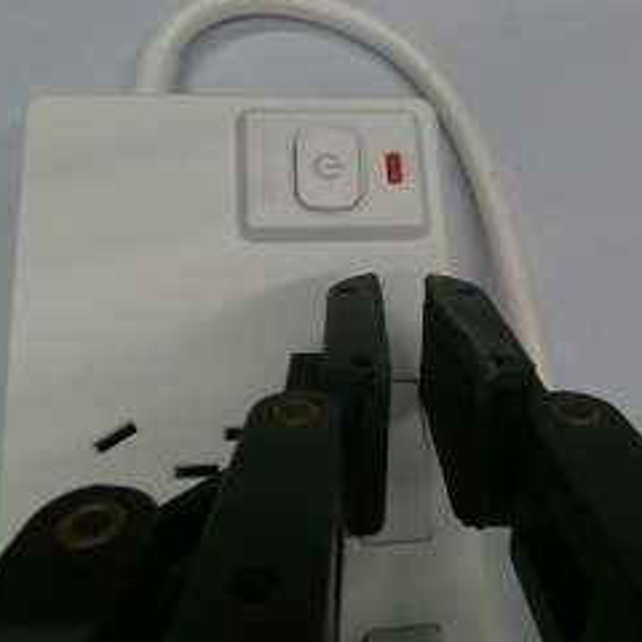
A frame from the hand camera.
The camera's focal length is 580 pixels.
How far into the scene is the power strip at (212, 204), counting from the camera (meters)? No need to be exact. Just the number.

0.12

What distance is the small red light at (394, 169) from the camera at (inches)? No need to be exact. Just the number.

5

